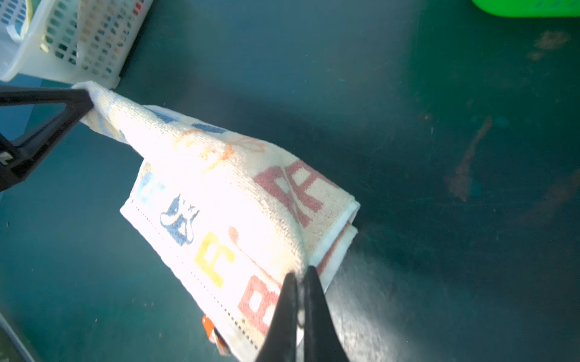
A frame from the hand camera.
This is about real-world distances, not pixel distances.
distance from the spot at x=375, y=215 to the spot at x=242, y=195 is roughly 10.4 centimetres
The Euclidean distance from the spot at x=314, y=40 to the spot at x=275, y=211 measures 17.7 centimetres.
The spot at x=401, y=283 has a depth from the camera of 14.3 centimetres.
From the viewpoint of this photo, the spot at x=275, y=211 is 10.4 centimetres away.
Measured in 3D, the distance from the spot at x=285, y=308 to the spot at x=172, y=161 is 11.7 centimetres.
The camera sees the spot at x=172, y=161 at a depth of 14.1 centimetres.
